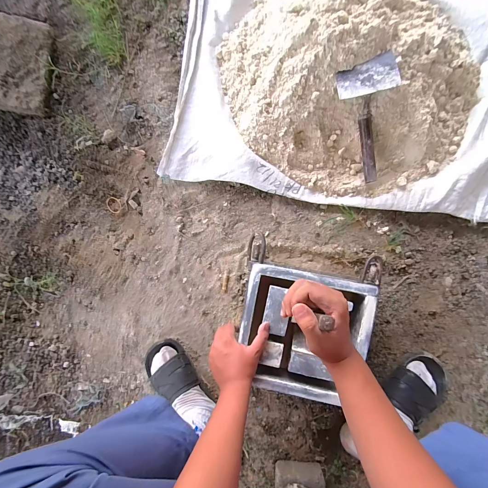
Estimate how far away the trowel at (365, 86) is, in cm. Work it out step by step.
Edges: (340, 71), (374, 181)
True size ≈ 23.5 cm
Size in pixels = √((374 − 340)² + (181 − 71)²) = 115 px
Focal length ≈ 260 px
Depth = focal length × true size / size in pixels = 260 × 23.5 / 115 = 53.1 cm
